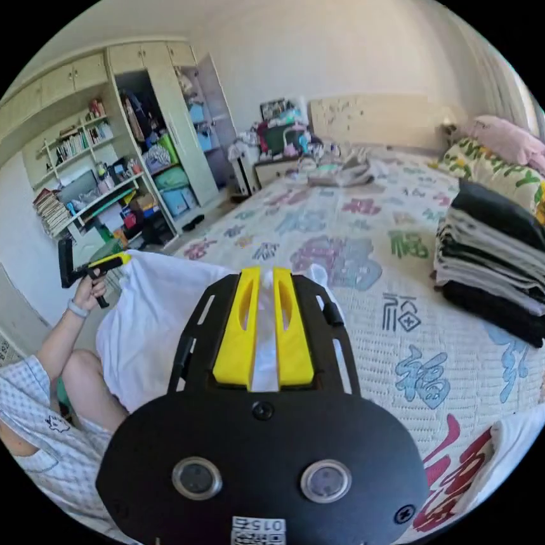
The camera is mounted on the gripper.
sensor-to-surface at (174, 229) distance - 1.88 m
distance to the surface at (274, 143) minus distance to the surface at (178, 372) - 1.50 m
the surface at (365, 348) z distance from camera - 0.21 m
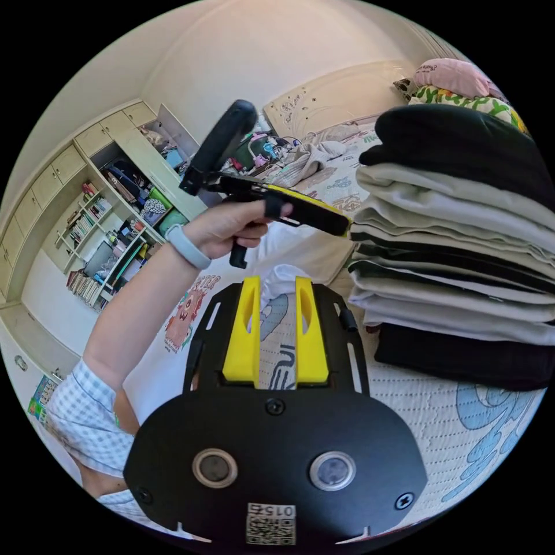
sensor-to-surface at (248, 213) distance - 0.17 m
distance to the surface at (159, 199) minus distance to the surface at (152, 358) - 1.28 m
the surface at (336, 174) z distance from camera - 0.42 m
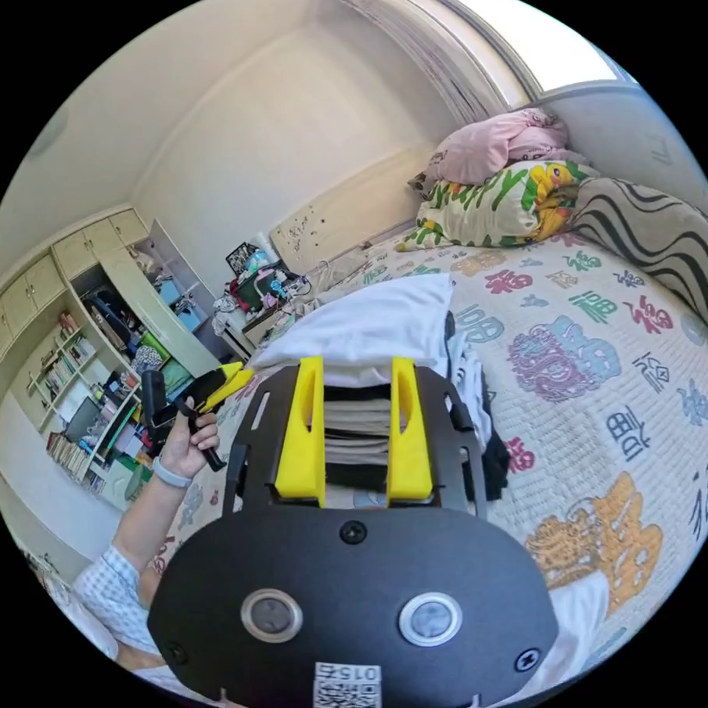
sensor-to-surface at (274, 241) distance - 1.82 m
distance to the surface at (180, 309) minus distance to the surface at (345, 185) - 0.68 m
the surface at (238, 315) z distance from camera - 1.95 m
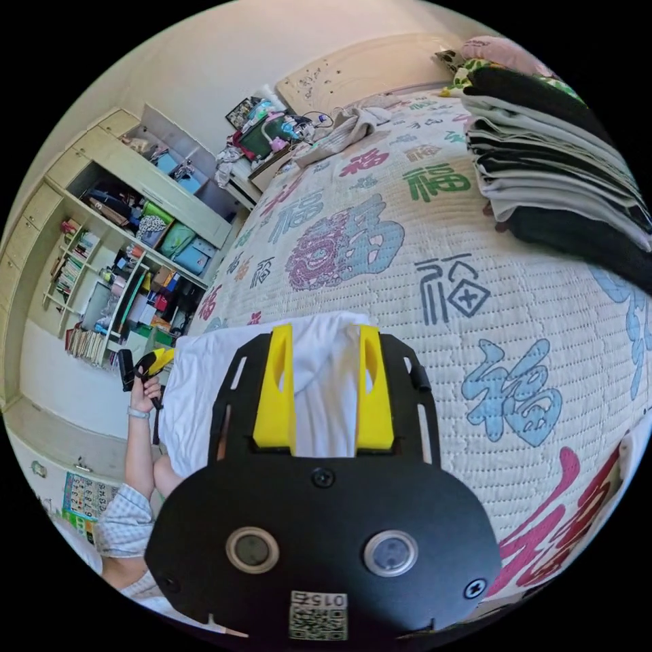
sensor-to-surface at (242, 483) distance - 0.04 m
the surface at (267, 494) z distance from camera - 0.04 m
